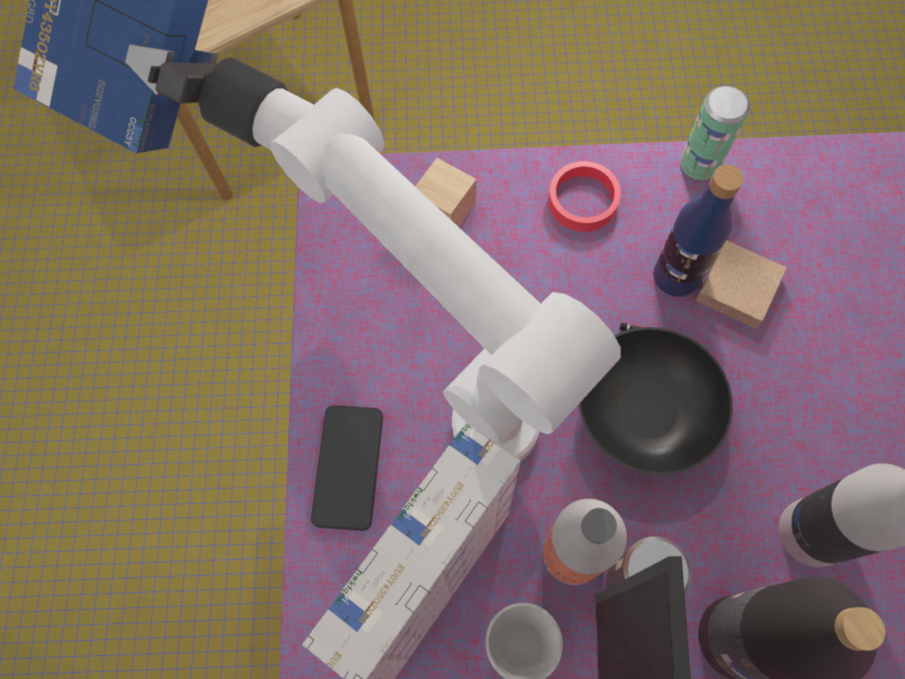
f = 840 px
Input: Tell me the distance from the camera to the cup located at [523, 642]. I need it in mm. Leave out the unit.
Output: 905
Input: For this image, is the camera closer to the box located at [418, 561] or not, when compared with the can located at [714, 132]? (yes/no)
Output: yes
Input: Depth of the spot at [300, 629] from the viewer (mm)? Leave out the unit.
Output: 919
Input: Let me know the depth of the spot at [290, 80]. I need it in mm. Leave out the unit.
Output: 2052
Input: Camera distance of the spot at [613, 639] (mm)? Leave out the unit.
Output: 722
